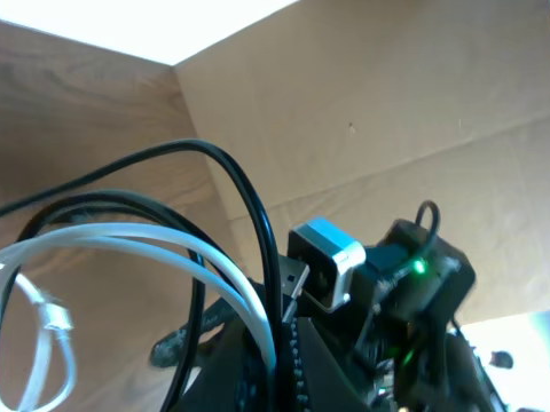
does the camera sit more than 1700 millimeters from point column 312, row 207
A. No
B. Yes
-> A
From where the camera stands, is point column 545, row 365 or point column 215, row 192 closer?
A. point column 545, row 365
B. point column 215, row 192
-> B
Which sits closer to the camera, point column 387, row 78 or point column 193, row 105, in this frame?
A. point column 193, row 105
B. point column 387, row 78
-> B
Judging from the image, how far is point column 545, row 365 from point column 215, row 192?
A. 1790 millimeters
B. 931 millimeters
C. 3441 millimeters
D. 484 millimeters
-> C
What's the depth to point column 370, row 89?
A. 803 millimeters
B. 395 millimeters
-> A
How far does the camera sit from point column 519, row 85?
A. 1282 millimeters
B. 2270 millimeters
C. 724 millimeters
-> C
